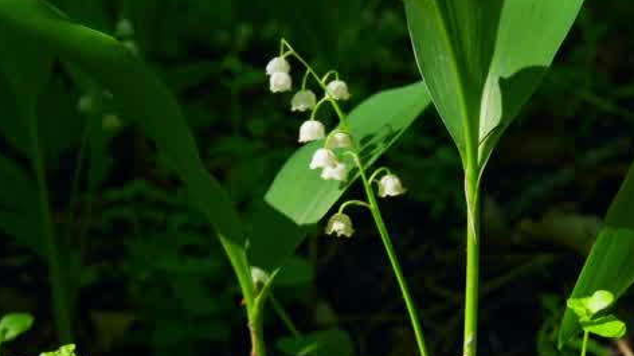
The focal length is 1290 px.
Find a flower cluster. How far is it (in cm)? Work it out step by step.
Pixel: (317, 133)
Edges: (282, 46), (352, 231)
Size in the image = √((352 − 282)² + (231 − 46)²) = 198 px
Actual size ≈ 5.3 cm
Distance = focal length × actual size / size in the image = 1290 × 5.3 / 198 = 34.5 cm
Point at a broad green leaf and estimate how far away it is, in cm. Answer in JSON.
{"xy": [82, 54], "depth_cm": 31.3}
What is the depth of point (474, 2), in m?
0.306
